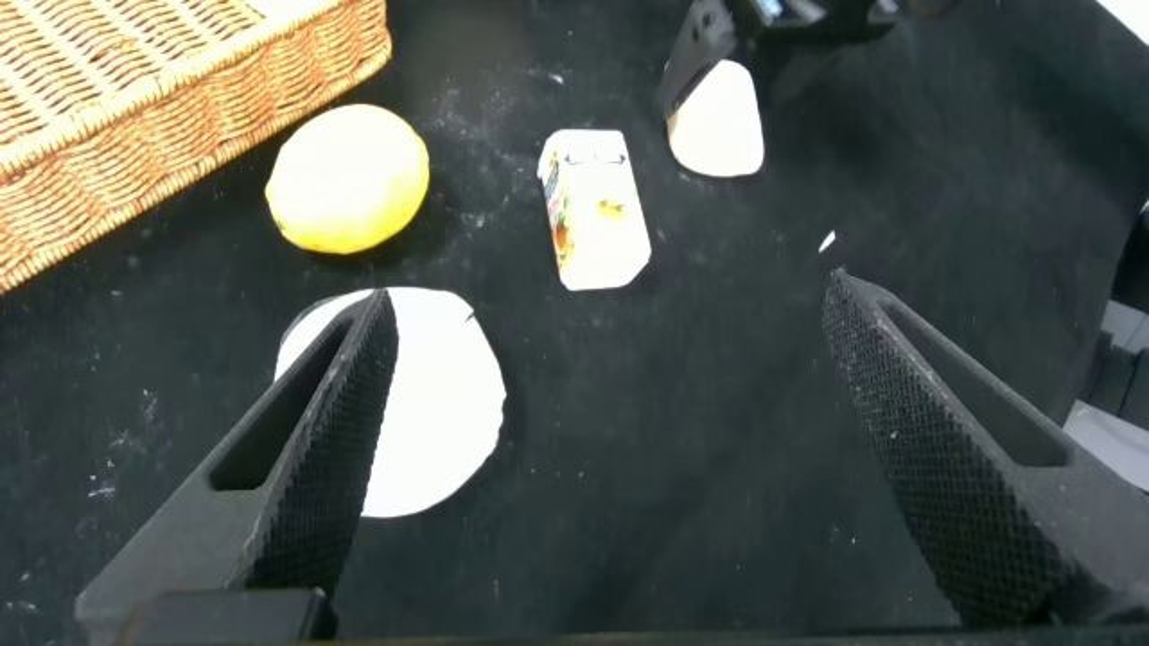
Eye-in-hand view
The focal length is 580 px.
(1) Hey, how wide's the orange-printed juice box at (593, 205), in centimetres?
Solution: Around 5.1cm across.
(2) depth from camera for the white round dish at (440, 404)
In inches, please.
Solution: Depth: 10.4in.
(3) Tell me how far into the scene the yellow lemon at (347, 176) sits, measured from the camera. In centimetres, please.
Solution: The depth is 26.6cm.
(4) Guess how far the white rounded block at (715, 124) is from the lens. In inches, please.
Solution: Maybe 15.0in.
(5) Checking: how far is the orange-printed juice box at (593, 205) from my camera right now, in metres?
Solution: Somewhere near 0.305m.
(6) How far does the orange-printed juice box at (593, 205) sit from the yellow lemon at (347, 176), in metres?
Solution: It's about 0.122m.
